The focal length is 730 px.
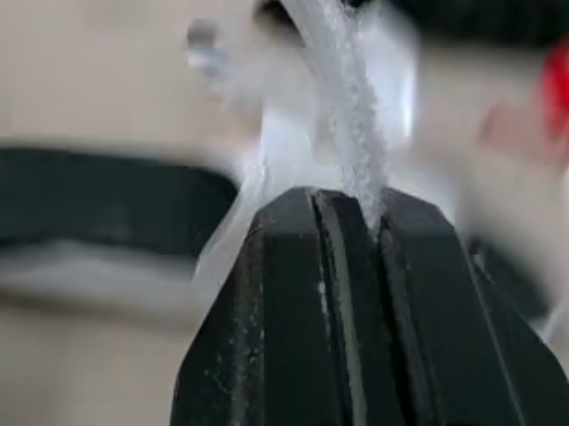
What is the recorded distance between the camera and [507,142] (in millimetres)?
463

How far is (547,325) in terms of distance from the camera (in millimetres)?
324

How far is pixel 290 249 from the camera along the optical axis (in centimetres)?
7.2

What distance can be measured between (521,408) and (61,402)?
0.687 ft

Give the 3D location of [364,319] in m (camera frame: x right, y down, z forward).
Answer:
(0.007, 0.010, 0.066)

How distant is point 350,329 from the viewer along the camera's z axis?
6.5cm

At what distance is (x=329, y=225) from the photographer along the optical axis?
76 millimetres

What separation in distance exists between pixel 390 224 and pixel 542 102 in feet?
1.610

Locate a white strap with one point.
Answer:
(324, 8)

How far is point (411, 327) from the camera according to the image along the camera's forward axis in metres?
0.065

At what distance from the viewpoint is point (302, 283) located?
0.223 feet

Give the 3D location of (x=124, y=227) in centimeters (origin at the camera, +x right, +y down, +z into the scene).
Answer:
(-6.1, 0.5, 27.6)

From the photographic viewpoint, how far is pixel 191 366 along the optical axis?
67 mm
